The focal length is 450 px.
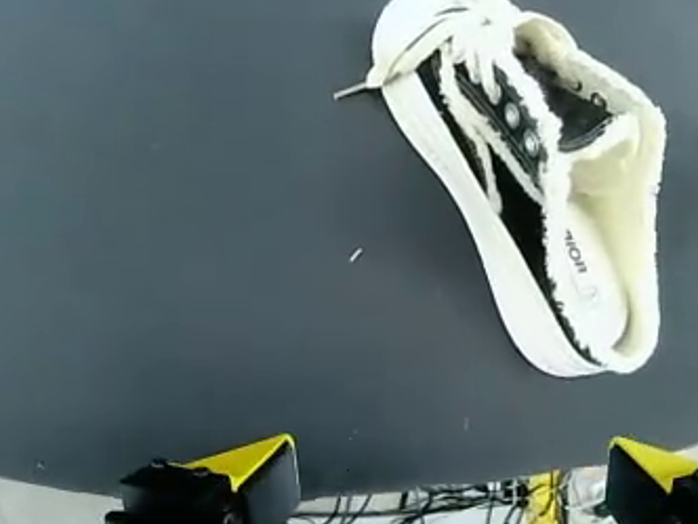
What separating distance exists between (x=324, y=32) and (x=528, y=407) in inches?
10.57

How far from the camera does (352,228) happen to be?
239mm

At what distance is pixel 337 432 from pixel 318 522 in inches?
28.85

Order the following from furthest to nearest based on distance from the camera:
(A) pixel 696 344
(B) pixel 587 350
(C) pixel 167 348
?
(A) pixel 696 344 > (C) pixel 167 348 > (B) pixel 587 350

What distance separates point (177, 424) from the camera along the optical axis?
203 millimetres

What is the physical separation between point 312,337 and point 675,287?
0.838ft

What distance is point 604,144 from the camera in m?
0.172

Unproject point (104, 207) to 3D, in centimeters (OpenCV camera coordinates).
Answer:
(-14.2, -3.2, 22.6)

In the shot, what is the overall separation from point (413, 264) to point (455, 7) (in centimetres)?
14.3

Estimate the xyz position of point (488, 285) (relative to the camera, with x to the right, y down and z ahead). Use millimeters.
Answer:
(78, 13, 239)

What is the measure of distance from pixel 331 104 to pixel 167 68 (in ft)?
0.371

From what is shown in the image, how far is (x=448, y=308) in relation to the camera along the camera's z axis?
9.18 inches

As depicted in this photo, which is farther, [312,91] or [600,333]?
[312,91]

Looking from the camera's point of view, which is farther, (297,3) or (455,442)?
(297,3)

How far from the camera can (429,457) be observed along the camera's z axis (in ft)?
0.696

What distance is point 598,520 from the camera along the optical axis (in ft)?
2.974

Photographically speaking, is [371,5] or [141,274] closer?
[141,274]

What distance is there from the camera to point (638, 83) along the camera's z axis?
30.8cm

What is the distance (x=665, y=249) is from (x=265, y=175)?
27.7cm

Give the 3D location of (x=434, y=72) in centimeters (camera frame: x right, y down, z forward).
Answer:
(4.1, -10.2, 22.0)

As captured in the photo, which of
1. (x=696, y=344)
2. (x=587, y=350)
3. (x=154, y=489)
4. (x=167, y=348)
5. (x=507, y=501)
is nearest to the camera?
(x=154, y=489)

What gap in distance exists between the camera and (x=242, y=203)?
235 mm

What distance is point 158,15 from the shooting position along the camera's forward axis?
0.863 ft
